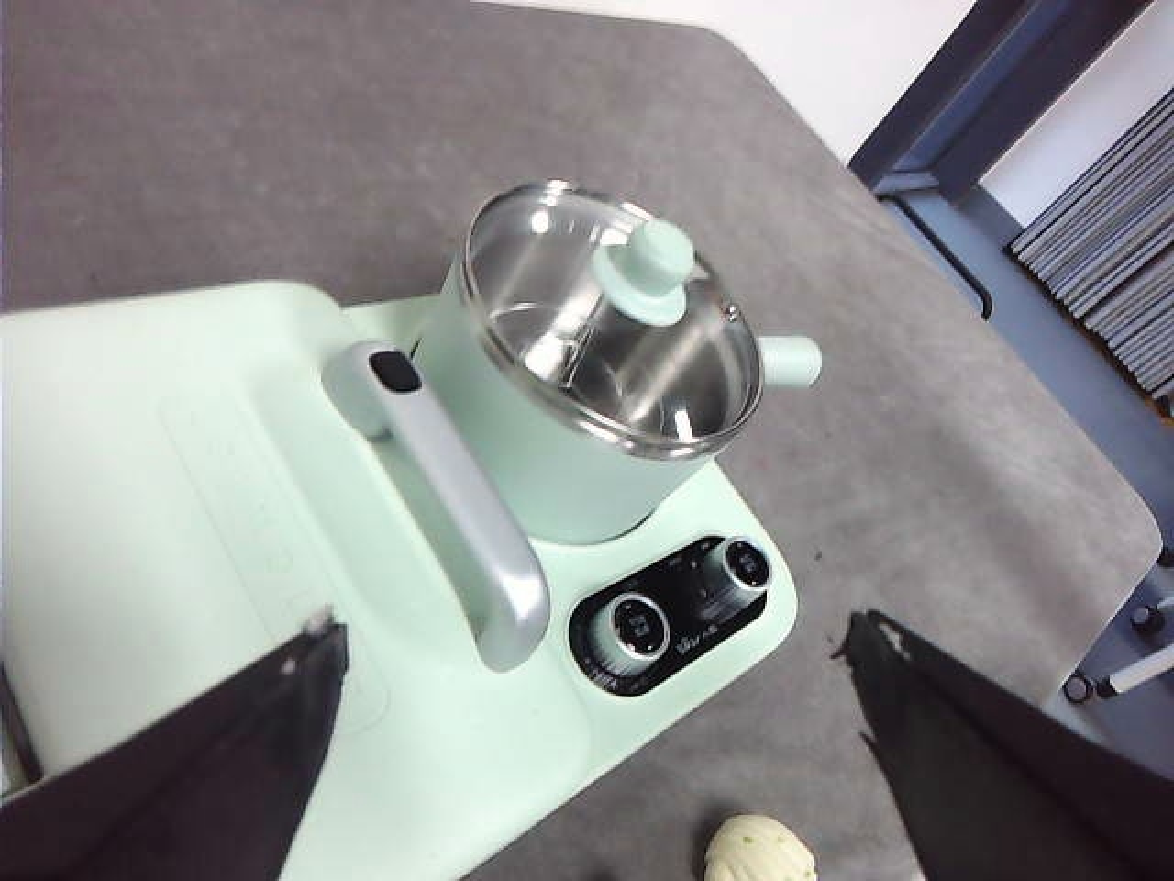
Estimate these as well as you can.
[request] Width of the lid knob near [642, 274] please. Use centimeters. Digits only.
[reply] 4.2
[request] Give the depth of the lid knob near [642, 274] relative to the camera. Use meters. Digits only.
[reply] 0.358
